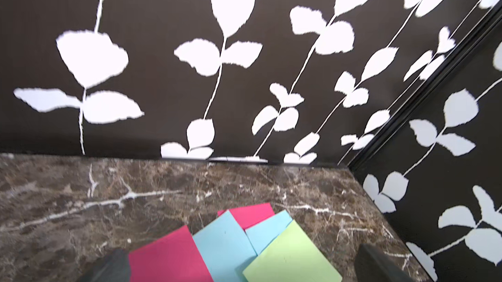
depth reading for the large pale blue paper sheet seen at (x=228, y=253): 45 centimeters
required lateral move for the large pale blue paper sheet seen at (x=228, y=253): left
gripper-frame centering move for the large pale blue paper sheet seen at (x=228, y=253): left: 2 centimeters and down: 32 centimeters
